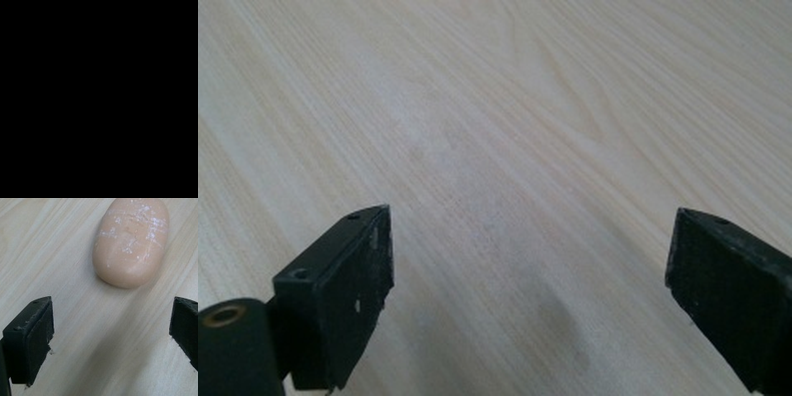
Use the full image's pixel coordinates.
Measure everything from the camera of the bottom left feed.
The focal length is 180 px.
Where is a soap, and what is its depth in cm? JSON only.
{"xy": [132, 241], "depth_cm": 13.9}
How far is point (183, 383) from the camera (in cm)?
13.7
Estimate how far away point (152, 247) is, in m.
0.14
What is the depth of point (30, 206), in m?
0.18
